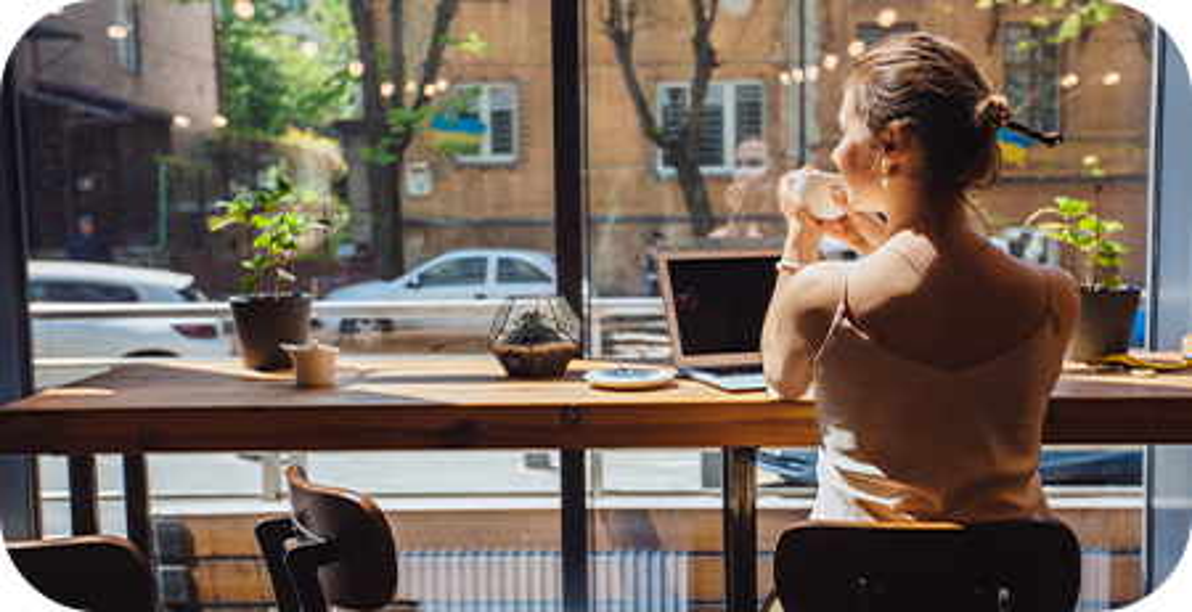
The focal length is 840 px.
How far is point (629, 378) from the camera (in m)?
1.871
